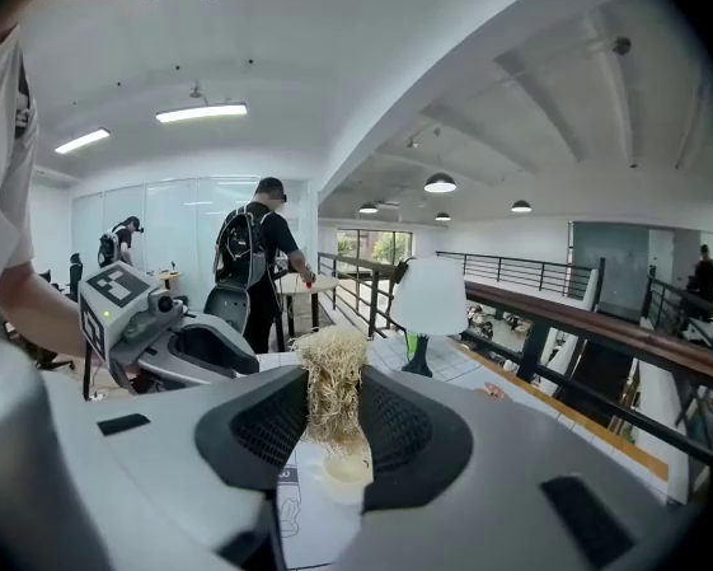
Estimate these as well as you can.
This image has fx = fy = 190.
Operator: Estimate the camera's range to the spot at 445,141.
Robot: ~322 cm
Operator: From where the camera sits, does the spot at 332,145 lie nearer than the spot at 310,256? Return a boolean.
Robot: true
Operator: Which would the camera see as farther away: the spot at 347,239 or the spot at 305,186?
Robot: the spot at 347,239
Operator: Depth of the spot at 511,368 from the viewer?
Robot: ~57 cm
Operator: How far back from the lens is the spot at 421,260?
Robot: ~46 cm
Operator: Not the pixel distance, the real one: how far is the spot at 310,256 from the spot at 332,145?
Robot: ~190 cm
